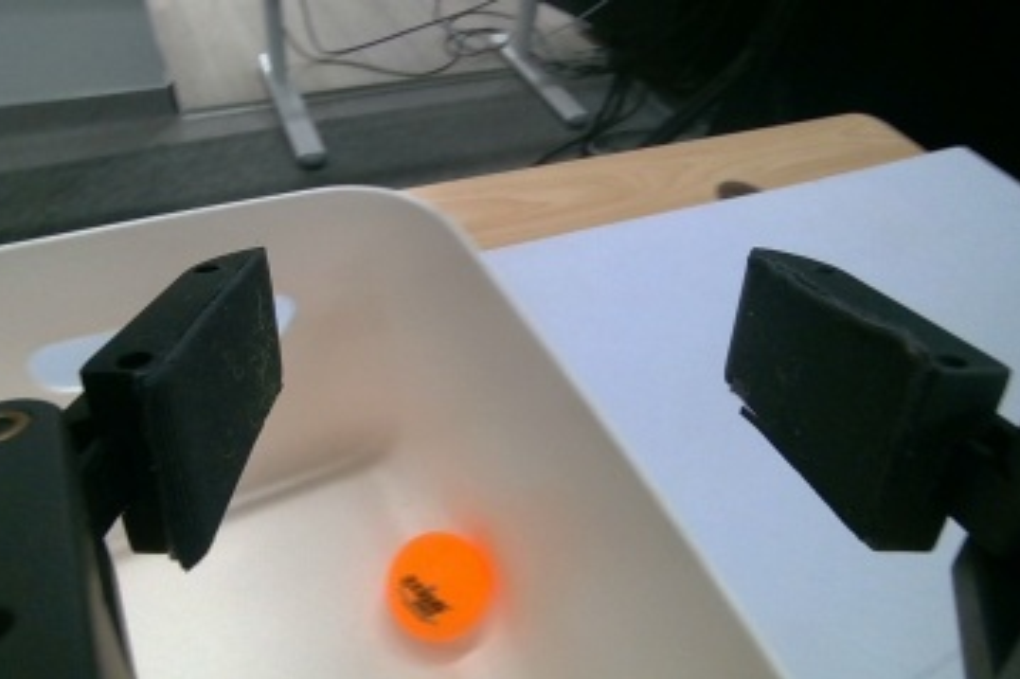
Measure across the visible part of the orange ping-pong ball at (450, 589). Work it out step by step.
Physical span ≈ 4.2 cm
Edge pixels: (387, 589), (495, 589)
Apparent span = 495 - 387 = 108 px
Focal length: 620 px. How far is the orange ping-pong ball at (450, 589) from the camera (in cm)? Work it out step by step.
Depth = focal length · physical span / apparent span = 620 · 4.2 / 108 = 24.1 cm
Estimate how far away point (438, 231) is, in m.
0.19
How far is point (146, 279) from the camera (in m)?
0.19
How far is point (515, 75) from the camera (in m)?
2.06
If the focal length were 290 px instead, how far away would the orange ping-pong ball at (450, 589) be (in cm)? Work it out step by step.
Depth = focal length · physical span / apparent span = 290 · 4.2 / 108 = 11.3 cm
